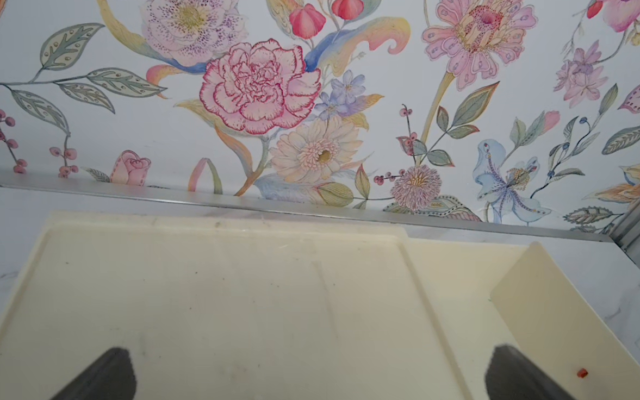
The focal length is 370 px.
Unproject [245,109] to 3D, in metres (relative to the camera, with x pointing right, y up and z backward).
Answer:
(-0.103, 0.118, -0.492)

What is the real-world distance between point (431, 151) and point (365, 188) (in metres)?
0.120

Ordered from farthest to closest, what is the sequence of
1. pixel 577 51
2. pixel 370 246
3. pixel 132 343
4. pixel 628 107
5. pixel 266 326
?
pixel 628 107 → pixel 577 51 → pixel 370 246 → pixel 266 326 → pixel 132 343

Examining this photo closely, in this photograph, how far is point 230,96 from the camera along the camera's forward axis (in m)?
0.477

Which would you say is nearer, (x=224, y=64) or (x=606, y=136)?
(x=224, y=64)

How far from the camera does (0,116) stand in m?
0.447

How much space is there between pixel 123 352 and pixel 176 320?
0.235 feet

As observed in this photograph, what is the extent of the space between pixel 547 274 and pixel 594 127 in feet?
1.540

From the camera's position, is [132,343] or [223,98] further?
[223,98]

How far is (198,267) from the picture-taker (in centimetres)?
18.2

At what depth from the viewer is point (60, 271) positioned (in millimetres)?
162

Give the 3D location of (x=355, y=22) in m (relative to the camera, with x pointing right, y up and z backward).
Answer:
(0.045, 0.210, -0.443)

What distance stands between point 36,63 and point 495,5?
1.867 ft

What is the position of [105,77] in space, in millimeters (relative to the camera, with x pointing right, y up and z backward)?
(-266, 143, -436)

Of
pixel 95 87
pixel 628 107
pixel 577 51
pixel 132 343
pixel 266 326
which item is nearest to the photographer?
pixel 132 343

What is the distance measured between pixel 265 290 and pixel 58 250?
96 mm

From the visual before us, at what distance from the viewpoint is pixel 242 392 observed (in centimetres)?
15.3

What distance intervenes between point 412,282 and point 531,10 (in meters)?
0.439

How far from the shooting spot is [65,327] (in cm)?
14.8

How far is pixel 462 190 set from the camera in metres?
0.652

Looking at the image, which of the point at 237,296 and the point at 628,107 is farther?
the point at 628,107

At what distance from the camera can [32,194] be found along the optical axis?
17.99 inches

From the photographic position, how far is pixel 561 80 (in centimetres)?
54.0
